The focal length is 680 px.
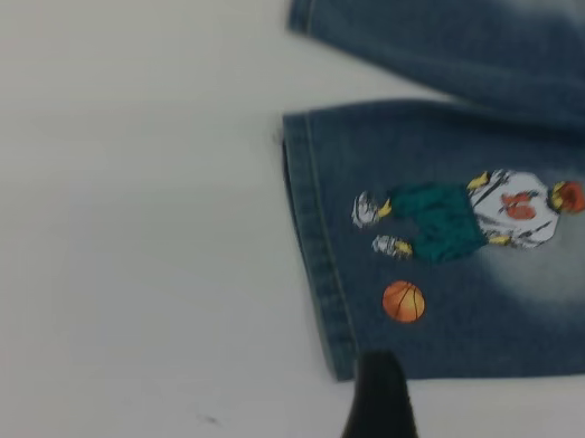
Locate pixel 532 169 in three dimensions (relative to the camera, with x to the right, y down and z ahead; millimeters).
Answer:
(172, -35, 495)

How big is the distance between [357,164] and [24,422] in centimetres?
26.2

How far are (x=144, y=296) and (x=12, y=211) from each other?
10.1 centimetres

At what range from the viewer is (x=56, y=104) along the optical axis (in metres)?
0.471

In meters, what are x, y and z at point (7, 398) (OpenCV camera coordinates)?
(-0.157, 0.099, 0.377)

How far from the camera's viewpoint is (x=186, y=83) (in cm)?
49.5

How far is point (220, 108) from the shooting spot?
48.9 cm

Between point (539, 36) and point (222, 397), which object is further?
point (539, 36)

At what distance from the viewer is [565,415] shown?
41.7 cm

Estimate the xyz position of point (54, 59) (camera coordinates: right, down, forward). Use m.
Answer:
(-0.166, -0.111, 0.486)

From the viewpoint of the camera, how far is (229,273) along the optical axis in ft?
1.418

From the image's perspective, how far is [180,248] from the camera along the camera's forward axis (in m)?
0.436

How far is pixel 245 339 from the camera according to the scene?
412mm

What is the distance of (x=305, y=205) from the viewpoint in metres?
0.455

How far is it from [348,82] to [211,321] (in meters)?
0.213

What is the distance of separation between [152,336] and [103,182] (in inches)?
4.40

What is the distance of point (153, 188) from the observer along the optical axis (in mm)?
453

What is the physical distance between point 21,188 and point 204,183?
0.115 metres

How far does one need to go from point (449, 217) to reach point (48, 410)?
0.276 meters
